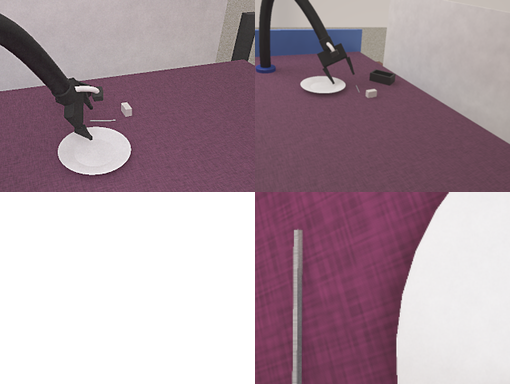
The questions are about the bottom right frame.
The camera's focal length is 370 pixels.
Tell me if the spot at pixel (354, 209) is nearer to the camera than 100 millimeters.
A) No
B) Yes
A
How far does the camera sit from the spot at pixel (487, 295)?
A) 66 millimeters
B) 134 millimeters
B
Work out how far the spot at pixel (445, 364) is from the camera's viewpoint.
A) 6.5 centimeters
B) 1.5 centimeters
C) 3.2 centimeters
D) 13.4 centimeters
D
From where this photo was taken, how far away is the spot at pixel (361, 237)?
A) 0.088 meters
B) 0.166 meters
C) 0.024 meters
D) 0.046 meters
B
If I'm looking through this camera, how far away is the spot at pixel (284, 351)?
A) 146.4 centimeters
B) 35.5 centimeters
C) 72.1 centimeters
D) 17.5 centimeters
D
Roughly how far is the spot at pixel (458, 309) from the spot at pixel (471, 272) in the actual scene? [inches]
0.6 inches.
